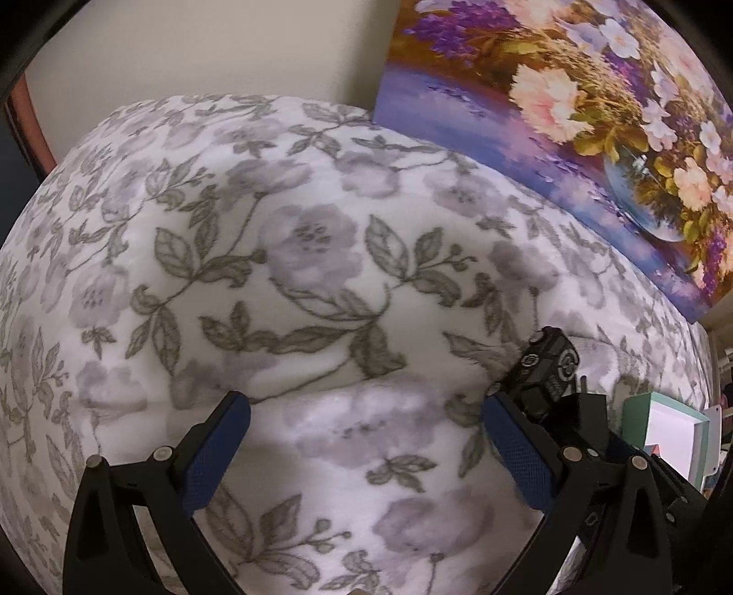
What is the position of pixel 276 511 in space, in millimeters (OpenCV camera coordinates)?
(-45, 100, 111)

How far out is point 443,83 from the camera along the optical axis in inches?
7.14

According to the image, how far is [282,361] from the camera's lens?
0.466 ft

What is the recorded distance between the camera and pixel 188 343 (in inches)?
5.39

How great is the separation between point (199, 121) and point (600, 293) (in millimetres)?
452

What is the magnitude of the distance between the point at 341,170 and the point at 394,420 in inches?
7.22

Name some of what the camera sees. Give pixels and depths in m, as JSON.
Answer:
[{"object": "toy car", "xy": [545, 371], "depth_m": 0.127}]

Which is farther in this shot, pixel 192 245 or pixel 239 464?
pixel 192 245

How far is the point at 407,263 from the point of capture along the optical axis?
175 millimetres

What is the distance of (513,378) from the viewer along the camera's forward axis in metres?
0.140

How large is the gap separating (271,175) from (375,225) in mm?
94

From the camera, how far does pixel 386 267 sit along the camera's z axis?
6.77 inches

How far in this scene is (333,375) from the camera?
0.143 meters

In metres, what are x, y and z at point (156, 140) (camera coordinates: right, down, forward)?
(-0.235, -0.195, 0.202)

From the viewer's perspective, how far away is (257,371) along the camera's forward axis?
5.43 inches

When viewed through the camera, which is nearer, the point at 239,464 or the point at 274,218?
the point at 239,464

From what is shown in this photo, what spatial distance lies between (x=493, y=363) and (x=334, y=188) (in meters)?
0.161
